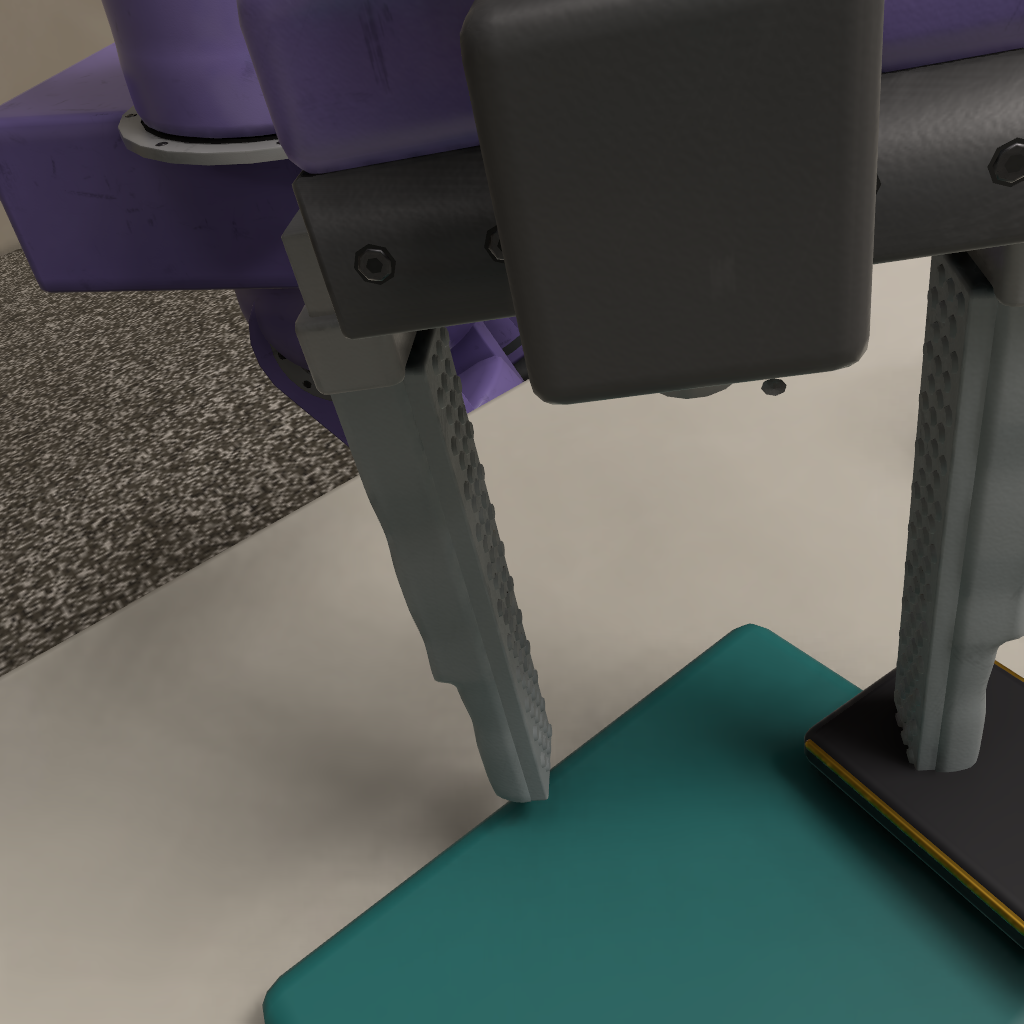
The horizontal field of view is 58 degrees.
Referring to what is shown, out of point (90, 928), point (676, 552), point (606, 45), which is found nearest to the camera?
point (606, 45)

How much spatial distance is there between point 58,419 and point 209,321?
481mm

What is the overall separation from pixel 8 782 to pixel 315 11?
24.6 cm

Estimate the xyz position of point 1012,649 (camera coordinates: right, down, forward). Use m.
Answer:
(0.123, 0.034, 0.229)

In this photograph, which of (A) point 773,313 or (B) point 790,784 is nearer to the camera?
(A) point 773,313

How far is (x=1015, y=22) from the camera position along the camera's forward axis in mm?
85

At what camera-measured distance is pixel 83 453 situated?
205.5cm

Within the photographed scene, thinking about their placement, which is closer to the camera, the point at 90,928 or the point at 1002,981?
the point at 1002,981

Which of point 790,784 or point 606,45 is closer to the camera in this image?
point 606,45

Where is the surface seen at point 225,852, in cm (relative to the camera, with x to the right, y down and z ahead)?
(-7.0, 8.4, 22.9)

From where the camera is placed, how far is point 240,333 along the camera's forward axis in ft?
7.823

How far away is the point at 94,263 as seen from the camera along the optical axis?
535mm

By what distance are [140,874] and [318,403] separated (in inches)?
17.73

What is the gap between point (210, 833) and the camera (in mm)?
235

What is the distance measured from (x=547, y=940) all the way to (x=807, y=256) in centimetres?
14.1

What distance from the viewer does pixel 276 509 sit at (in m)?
1.735

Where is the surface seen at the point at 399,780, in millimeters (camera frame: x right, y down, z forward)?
(-28, 68, 236)

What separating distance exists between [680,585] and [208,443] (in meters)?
1.852

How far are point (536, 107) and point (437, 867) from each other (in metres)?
0.159

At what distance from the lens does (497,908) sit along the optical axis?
0.595ft

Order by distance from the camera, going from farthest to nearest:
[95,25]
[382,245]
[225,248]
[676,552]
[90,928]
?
[95,25], [225,248], [676,552], [90,928], [382,245]

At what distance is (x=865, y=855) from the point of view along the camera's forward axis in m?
0.175

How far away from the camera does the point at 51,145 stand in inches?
19.39
